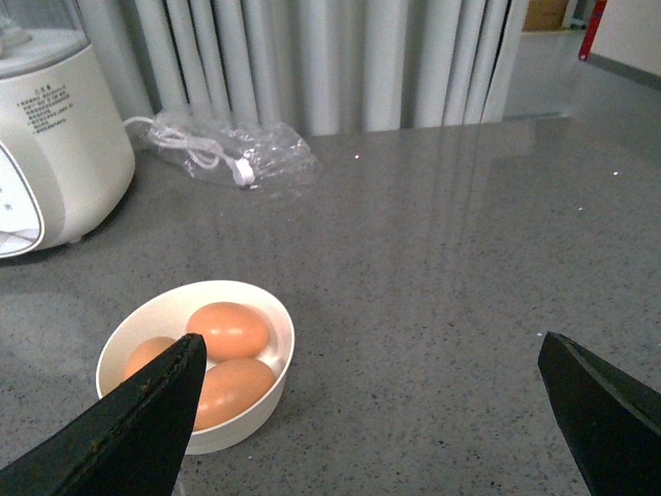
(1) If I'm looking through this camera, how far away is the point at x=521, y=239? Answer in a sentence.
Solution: Looking through the camera, the point at x=521, y=239 is about 41.5 centimeters away.
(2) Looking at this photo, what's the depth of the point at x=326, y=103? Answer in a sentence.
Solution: From the look of it, the point at x=326, y=103 is 61.9 centimeters from the camera.
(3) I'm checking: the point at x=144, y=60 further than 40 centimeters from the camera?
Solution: Yes.
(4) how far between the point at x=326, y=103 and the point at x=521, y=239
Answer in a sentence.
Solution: From the point at x=326, y=103 to the point at x=521, y=239 it is 35.5 centimeters.
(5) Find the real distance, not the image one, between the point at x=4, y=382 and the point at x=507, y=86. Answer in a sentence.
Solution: The Euclidean distance from the point at x=4, y=382 to the point at x=507, y=86 measures 71.3 centimeters.
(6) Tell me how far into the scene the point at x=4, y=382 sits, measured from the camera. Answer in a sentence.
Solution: Looking through the camera, the point at x=4, y=382 is about 29.0 centimeters away.
